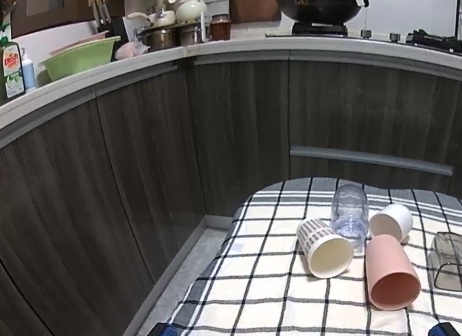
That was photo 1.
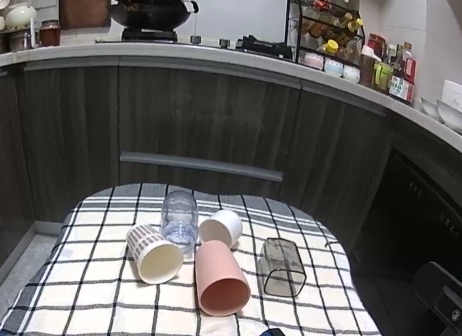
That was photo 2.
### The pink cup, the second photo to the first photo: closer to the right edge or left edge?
right edge

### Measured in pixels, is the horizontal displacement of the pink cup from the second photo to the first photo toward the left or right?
right

